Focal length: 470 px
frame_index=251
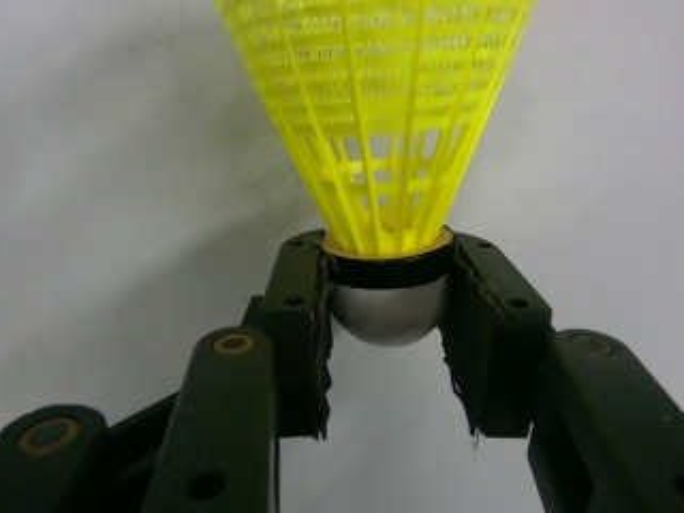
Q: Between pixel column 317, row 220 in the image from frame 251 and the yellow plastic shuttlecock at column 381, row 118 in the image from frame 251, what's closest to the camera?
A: The yellow plastic shuttlecock at column 381, row 118 in the image from frame 251 is closer to the camera.
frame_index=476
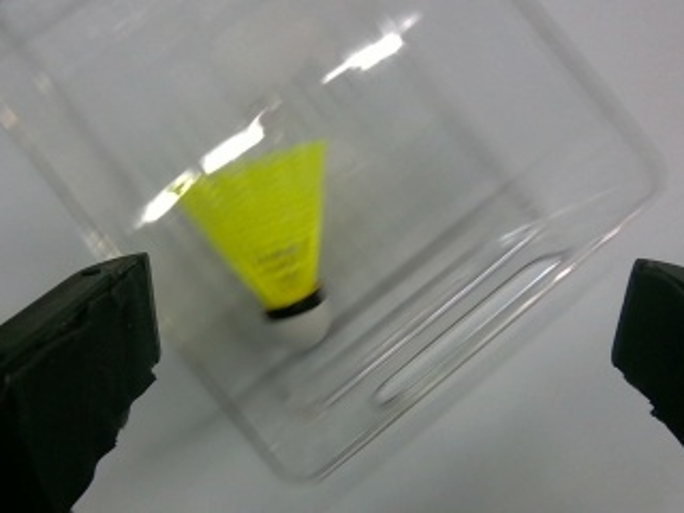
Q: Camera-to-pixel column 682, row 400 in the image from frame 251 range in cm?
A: About 16.1 centimetres.
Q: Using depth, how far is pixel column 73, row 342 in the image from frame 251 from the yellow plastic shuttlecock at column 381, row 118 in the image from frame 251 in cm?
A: I'd say 10.2 centimetres.
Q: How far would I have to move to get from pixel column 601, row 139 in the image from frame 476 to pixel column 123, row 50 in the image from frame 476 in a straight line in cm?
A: Approximately 23.7 centimetres.
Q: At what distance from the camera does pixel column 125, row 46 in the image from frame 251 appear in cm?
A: I'd say 11.9 centimetres.
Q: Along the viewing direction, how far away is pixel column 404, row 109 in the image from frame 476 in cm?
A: About 22.4 centimetres from the camera.
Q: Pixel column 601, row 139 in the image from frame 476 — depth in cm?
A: I'd estimate 23.0 centimetres.
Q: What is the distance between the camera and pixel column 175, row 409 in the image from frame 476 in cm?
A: Maybe 20.8 centimetres.
